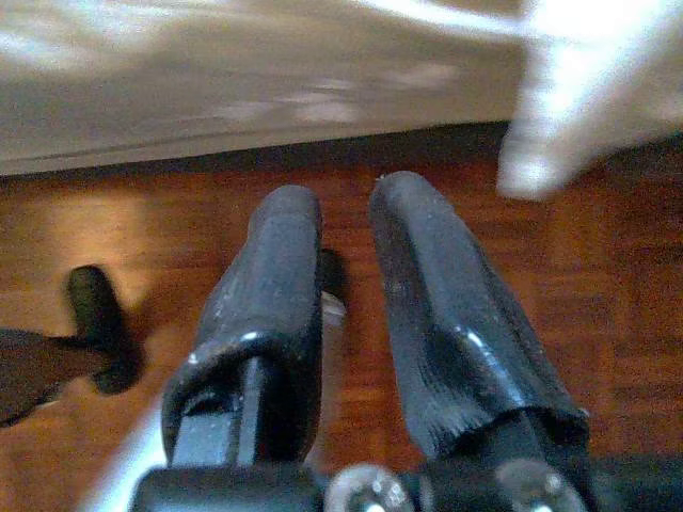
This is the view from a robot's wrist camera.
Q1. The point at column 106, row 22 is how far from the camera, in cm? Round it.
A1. From the lens, the point at column 106, row 22 is about 23cm away.

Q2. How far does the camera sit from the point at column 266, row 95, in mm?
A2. The distance between the lens and the point at column 266, row 95 is 328mm.

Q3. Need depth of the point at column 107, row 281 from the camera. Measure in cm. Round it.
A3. Along the camera's viewing axis, the point at column 107, row 281 is 66cm out.

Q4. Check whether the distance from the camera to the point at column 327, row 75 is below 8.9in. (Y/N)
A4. N

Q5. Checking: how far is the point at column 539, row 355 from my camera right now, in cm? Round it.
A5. Relative to the camera, the point at column 539, row 355 sits at a depth of 6cm.

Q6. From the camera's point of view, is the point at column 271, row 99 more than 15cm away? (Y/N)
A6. Y

